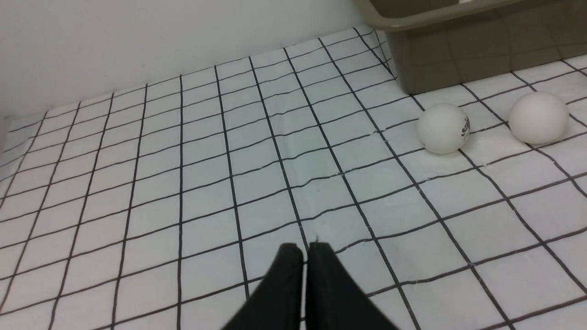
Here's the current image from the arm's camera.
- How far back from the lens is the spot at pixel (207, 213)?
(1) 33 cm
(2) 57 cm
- (1) 33 cm
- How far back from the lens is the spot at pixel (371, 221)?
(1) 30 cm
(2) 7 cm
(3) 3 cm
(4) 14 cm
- (1) 30 cm
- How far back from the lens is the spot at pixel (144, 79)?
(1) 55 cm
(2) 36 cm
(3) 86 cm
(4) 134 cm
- (1) 55 cm
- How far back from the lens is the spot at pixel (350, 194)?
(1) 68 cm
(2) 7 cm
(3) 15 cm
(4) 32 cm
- (4) 32 cm
